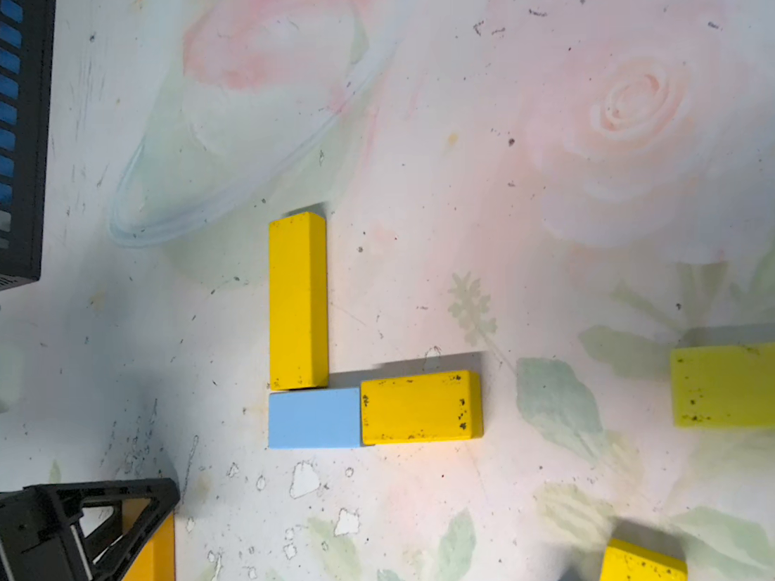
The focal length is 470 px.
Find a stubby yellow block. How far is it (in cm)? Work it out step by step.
Position in the image: (299, 302)
Edge pixels: (297, 214), (299, 388)
Span in pixels = sqrt((299 - 297)^2 + (388 - 214)^2) = 174 px
Real span: about 9.0 cm
Distance from the camera = focal length * real span / span in pixels = 470 * 9.0 / 174 = 24.3 cm
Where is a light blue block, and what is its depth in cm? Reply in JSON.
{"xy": [313, 416], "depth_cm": 24.9}
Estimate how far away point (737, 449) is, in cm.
18.5
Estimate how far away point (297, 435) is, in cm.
25.2
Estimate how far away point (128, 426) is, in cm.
33.2
